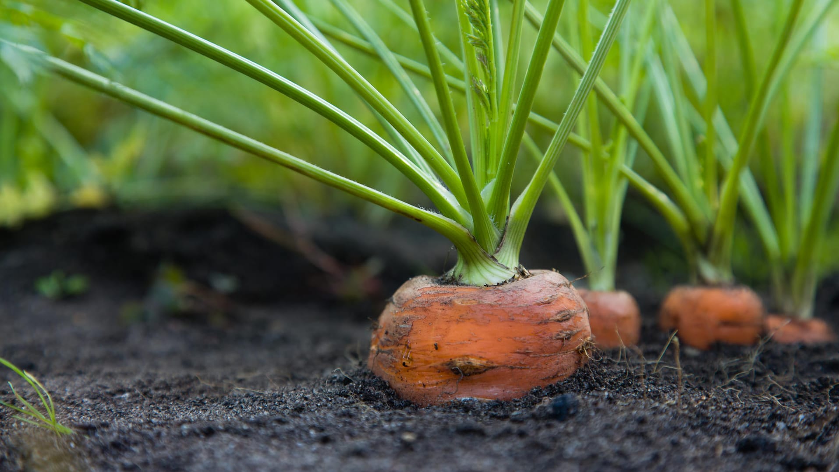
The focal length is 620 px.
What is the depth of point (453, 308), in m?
0.14
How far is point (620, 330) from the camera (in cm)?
18.0
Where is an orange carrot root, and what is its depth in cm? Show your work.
Pixel: (480, 338)
Endpoints: (371, 351), (587, 326)
Span in pixels = sqrt((587 - 371)^2 + (351 - 326)^2) = 217 px
Real span: about 4.8 cm
Distance = focal length * real span / span in pixels = 620 * 4.8 / 217 = 13.7 cm
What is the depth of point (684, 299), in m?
0.20
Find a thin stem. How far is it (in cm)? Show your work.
Pixel: (248, 145)
Endpoints: (3, 41), (473, 239)
Span in pixels = sqrt((473 - 3)^2 + (239 - 41)^2) = 510 px
Real span: about 9.9 cm
Distance = focal length * real span / span in pixels = 620 * 9.9 / 510 = 12.0 cm
